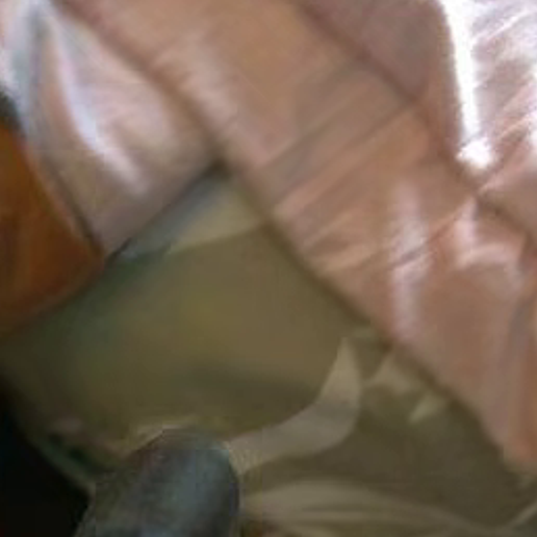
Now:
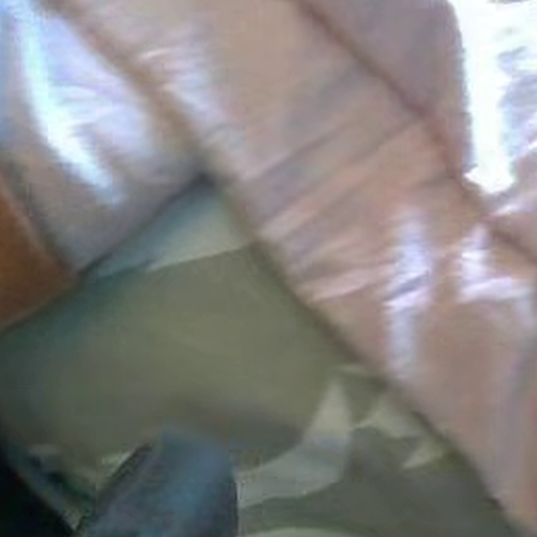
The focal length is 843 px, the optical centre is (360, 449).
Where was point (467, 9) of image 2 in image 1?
[451, 5]
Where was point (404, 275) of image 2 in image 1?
[404, 247]
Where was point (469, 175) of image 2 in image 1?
[458, 156]
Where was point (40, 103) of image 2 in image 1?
[72, 103]
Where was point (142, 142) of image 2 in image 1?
[164, 135]
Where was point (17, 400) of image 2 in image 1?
[48, 378]
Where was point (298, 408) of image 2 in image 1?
[311, 371]
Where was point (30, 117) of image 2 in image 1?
[64, 117]
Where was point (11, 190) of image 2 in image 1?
[51, 184]
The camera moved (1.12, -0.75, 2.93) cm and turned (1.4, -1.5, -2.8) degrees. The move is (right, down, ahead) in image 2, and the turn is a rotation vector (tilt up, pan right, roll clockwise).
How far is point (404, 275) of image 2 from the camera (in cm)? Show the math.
Match in image 1: (404, 247)
Lens distortion: small
With the camera's turn undone = (404, 247) rotated by (-1.4, 1.5, 2.8) degrees = (435, 271)
Parallax in x = 435 - 404 = 31 px
Pixels from centre = 435 - 360 = 75 px
Depth = (focal length × move right - pixels from centre × move ahead) / parallax = (843 × 1.12 - 75 × 2.93) / 31 = (944.16 - 219.75) / 31 = 724.41 / 31 = 23.4 cm
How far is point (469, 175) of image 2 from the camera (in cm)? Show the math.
Match in image 1: (458, 156)
Lens distortion: small
With the camera's turn undone = (458, 156) rotated by (-1.4, 1.5, 2.8) degrees = (493, 184)
Parallax in x = 493 - 469 = 24 px
Pixels from centre = 493 - 360 = 133 px
Depth = (focal length × move right - pixels from centre × move ahead) / parallax = (843 × 1.12 - 133 × 2.93) / 24 = (944.16 - 389.69) / 24 = 554.47 / 24 = 23.1 cm
